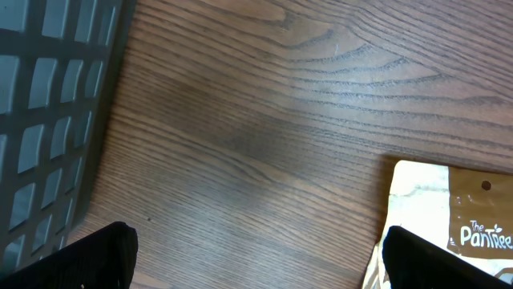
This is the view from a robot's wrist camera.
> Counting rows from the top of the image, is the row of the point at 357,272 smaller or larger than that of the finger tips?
larger
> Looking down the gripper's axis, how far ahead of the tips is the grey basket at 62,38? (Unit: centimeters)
7.1
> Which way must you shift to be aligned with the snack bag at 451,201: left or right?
right
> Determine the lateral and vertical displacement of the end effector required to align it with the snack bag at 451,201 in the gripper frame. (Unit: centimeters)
right by 14.9; down by 5.3
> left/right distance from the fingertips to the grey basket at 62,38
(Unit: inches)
left by 3.9
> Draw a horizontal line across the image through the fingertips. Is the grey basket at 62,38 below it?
no
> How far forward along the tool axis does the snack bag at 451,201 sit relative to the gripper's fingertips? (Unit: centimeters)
8.8
